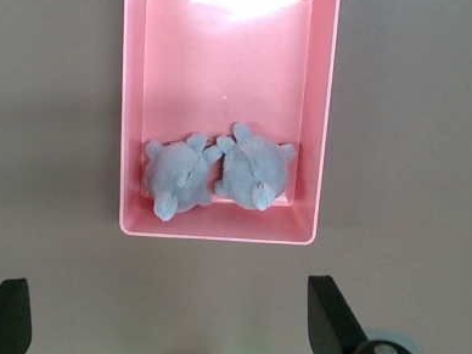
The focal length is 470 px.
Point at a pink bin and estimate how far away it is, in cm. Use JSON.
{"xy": [228, 48], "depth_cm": 63.4}
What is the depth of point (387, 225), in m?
0.67
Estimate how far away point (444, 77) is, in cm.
62.8
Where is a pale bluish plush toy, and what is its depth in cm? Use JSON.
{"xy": [254, 178], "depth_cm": 59.2}
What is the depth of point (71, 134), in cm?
66.1
